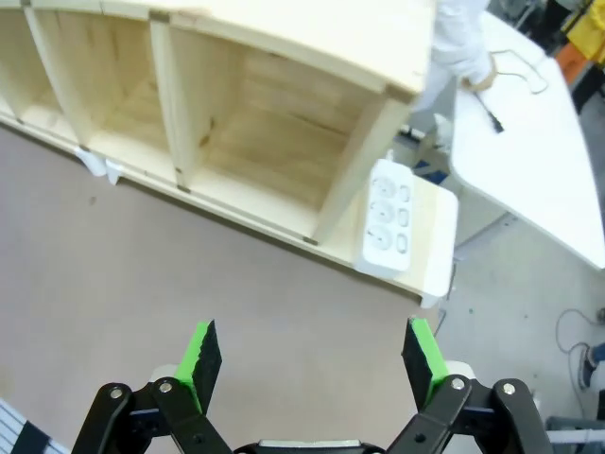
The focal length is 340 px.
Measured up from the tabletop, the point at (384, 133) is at 29 centimetres.
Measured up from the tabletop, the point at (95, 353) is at 0 centimetres.
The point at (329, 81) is 17 centimetres above the tabletop.
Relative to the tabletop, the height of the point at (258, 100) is 9 centimetres.
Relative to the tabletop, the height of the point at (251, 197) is 7 centimetres.
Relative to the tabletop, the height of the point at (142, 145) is 7 centimetres.
